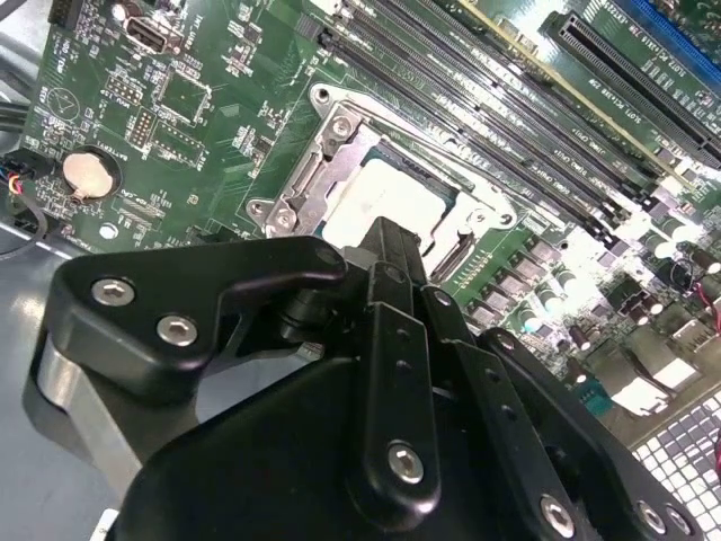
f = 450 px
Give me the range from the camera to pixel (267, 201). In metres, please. About 0.197 metres.
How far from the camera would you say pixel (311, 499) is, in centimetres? Around 6.1 centimetres.
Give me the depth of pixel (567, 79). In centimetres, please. Depth: 17.1 centimetres.
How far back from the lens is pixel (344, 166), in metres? Estimated at 0.182 metres.
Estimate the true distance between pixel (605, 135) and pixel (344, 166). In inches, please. 4.2 inches
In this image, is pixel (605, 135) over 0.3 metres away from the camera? Nope
